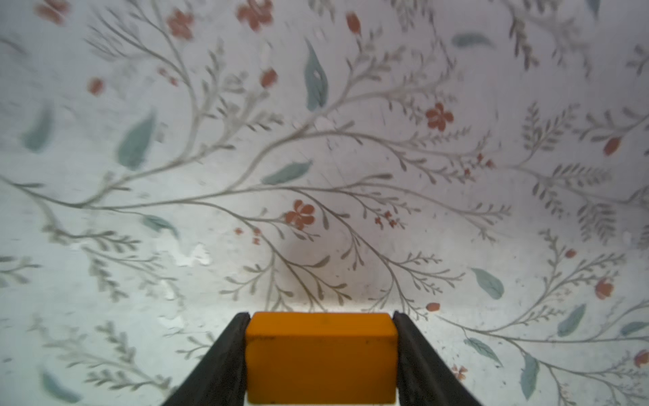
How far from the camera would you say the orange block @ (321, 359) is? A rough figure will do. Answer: 3 inches
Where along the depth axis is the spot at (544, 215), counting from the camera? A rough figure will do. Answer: 5 inches
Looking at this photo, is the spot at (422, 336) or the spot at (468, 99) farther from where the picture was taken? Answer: the spot at (468, 99)
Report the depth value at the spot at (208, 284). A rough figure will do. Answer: 5 inches
